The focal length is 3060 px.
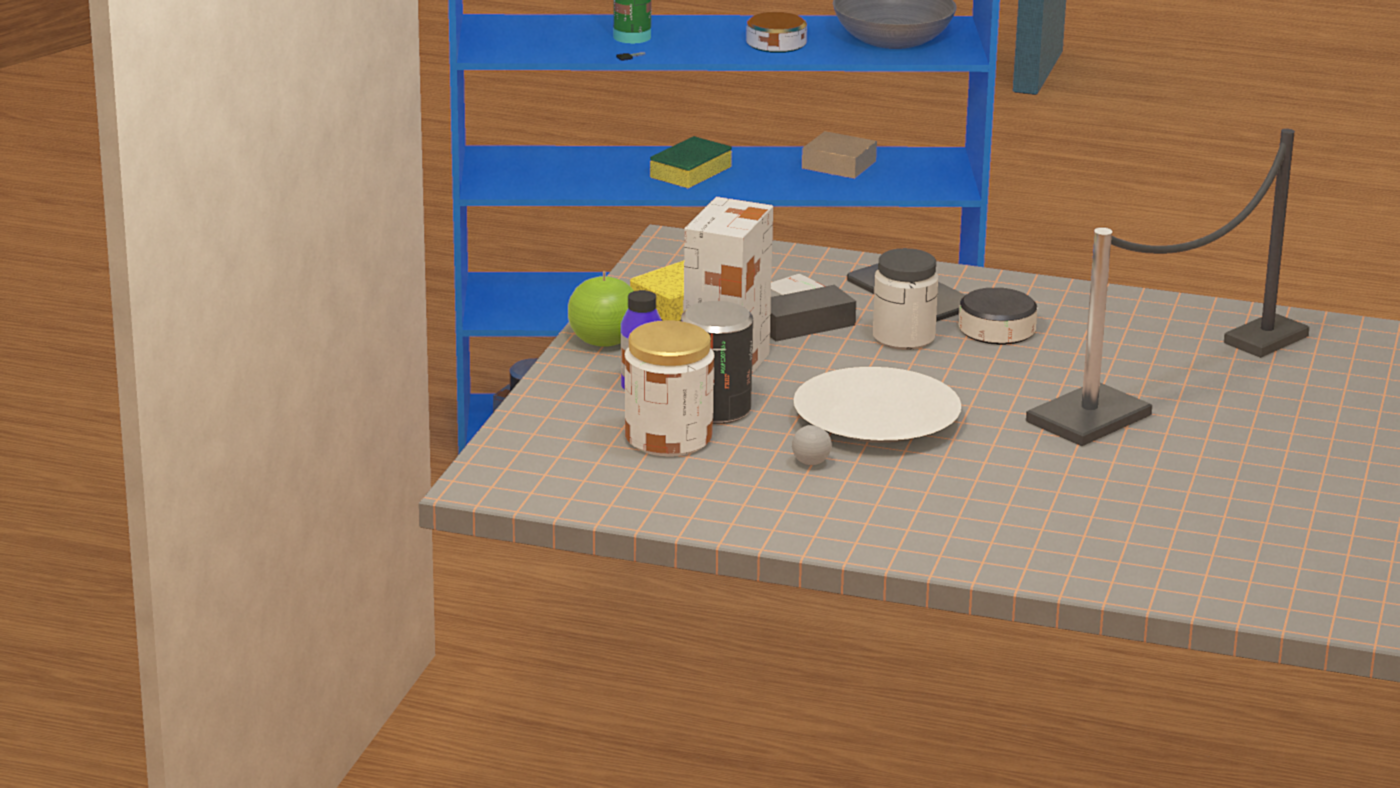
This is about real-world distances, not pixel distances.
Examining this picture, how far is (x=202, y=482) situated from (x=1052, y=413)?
889mm

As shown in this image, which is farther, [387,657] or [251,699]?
[387,657]

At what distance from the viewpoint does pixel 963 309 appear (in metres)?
3.346

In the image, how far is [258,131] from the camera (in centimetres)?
321.7

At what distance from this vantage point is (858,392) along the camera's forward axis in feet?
10.529

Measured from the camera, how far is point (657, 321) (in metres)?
3.101

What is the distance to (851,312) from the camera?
3369mm

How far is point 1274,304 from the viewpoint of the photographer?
10.933 ft

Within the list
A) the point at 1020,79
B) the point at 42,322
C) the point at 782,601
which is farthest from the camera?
the point at 1020,79

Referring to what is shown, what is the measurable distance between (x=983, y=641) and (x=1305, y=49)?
100.41 inches

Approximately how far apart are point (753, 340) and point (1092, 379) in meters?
0.364

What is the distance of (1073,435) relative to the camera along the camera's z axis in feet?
10.233

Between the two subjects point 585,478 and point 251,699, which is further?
point 251,699

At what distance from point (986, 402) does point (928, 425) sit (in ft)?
0.327

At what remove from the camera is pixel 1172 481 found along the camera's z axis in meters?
3.050

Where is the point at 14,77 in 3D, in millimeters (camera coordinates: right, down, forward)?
(-1338, -618, 5963)

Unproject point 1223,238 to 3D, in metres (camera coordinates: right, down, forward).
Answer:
(0.911, -0.270, 5.316)
